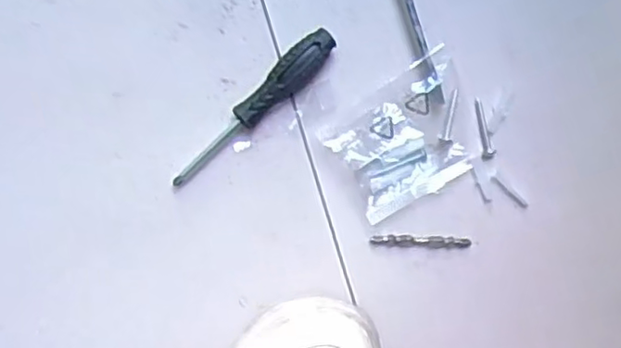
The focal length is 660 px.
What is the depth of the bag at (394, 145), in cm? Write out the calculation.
Edge pixels: (321, 143), (454, 65)
Real size parallel to the image plane ≈ 9.3 cm
Apparent size = √((454 − 321)² + (143 − 65)²) = 154 px
Depth = focal length × real size / apparent size = 660 × 9.3 / 154 = 39.9 cm
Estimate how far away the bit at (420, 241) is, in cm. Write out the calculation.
Edge pixels: (369, 238), (471, 243)
Real size parallel to the image plane ≈ 6.3 cm
Apparent size = √((471 − 369)² + (243 − 238)²) = 102 px
Depth = focal length × real size / apparent size = 660 × 6.3 / 102 = 40.8 cm
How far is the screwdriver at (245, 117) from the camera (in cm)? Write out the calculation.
Edge pixels: (177, 187), (330, 33)
Real size parallel to the image plane ≈ 13.0 cm
Apparent size = √((330 − 177)² + (187 − 33)²) = 217 px
Depth = focal length × real size / apparent size = 660 × 13.0 / 217 = 39.5 cm
